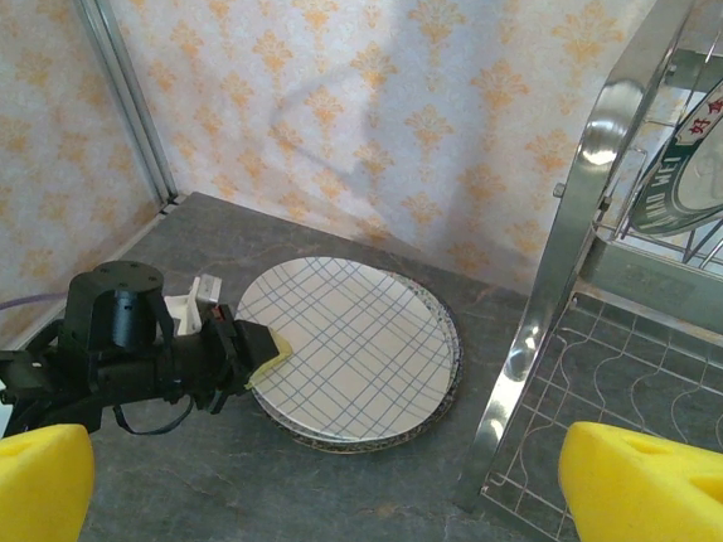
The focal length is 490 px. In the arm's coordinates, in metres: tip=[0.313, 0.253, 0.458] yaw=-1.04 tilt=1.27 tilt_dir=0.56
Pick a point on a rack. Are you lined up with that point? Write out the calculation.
Rack: pixel (585, 216)
Where the gripper would land if it went straight down: below the image
Error right in the image: about 0.135 m
Error up in the image: about 0.171 m
Image right, in the arm's axes = (cos(yaw), sin(yaw)) = (cos(-1.04), sin(-1.04)) = (0.506, -0.862)
Image up, in the arm's axes = (-sin(yaw), cos(yaw)) = (0.862, 0.506)
Move = error right * image right + error up * image up = 0.135 * (0.506, -0.862) + 0.171 * (0.862, 0.506) = (0.216, -0.030) m
Goal = tip + move = (0.313, 0.253) + (0.216, -0.030) = (0.529, 0.223) m
Distance to move = sqrt(0.216^2 + (-0.030)^2) = 0.218 m
Lined up (within 0.02 m)? 0.218 >= 0.02, so no
